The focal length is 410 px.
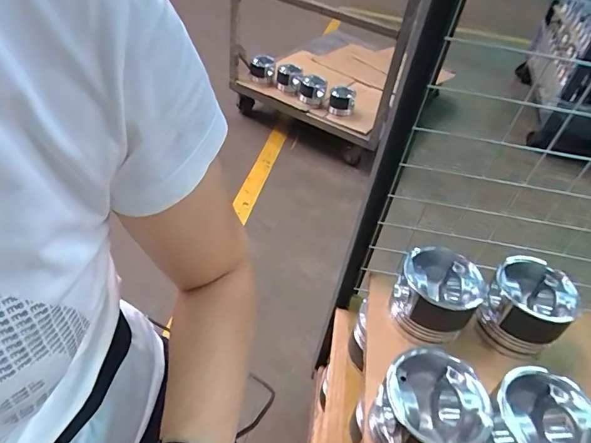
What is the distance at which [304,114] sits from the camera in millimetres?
1675

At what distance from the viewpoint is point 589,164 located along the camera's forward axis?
0.560 metres

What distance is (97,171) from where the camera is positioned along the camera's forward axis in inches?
8.24

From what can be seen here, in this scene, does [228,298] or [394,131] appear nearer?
[228,298]

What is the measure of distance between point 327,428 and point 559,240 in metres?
0.451

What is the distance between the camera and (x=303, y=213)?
1521 millimetres

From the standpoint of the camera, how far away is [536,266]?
61.8cm

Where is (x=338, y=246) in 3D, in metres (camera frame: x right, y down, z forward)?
(0.137, 0.081, 1.318)

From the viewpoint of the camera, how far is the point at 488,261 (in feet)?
2.227

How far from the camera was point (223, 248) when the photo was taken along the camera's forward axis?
334mm

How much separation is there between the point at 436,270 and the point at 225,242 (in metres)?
0.405

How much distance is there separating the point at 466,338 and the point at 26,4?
64.9 cm

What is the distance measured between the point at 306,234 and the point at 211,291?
1096 millimetres

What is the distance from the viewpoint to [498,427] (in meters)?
0.454

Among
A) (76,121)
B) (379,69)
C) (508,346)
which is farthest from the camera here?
(379,69)

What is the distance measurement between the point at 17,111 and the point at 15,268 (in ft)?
0.235

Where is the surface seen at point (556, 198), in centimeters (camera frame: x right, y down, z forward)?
(37.1, -3.3, 58.9)

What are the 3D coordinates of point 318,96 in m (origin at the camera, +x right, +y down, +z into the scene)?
(0.090, -0.490, 1.622)

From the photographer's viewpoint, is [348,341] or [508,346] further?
[348,341]

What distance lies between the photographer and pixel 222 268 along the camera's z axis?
0.341 metres

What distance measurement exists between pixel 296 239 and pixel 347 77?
0.870 m

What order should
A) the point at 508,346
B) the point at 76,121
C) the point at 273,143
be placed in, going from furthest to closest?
1. the point at 273,143
2. the point at 508,346
3. the point at 76,121

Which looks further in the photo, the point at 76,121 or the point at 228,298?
the point at 228,298
